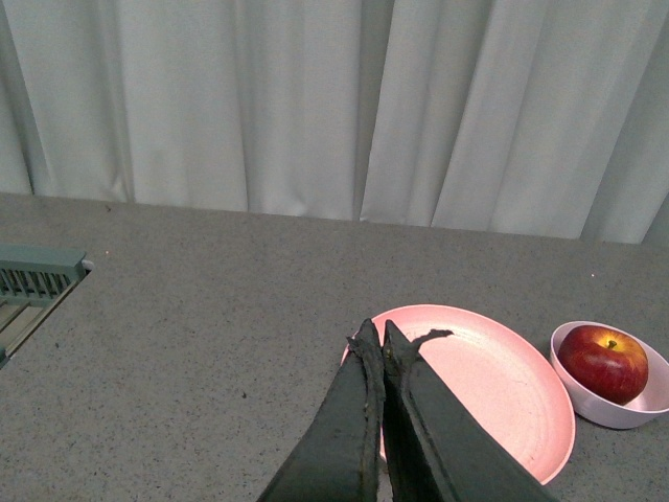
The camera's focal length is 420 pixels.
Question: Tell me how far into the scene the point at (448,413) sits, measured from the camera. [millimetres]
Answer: 69 mm.

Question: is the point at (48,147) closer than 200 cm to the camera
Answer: yes

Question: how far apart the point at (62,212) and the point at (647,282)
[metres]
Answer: About 0.972 m.

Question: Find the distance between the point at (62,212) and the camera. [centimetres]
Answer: Looks like 72.1 cm.

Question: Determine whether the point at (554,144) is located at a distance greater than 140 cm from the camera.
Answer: no

